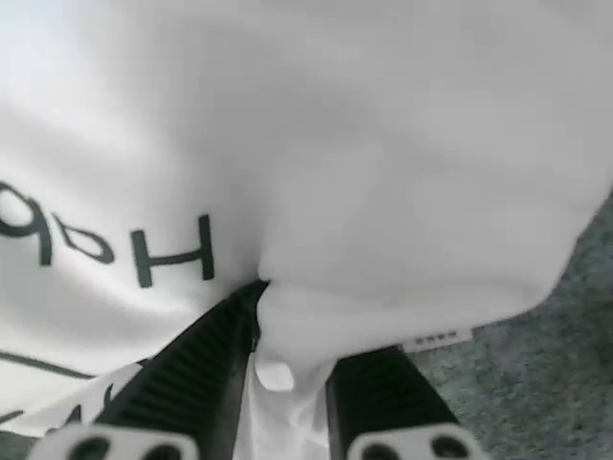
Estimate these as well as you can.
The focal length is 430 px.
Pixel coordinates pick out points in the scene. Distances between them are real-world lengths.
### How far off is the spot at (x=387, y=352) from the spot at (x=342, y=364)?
About 0.6 in.

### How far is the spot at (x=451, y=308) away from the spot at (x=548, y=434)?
About 2.9 in.

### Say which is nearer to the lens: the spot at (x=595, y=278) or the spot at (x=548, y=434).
The spot at (x=595, y=278).

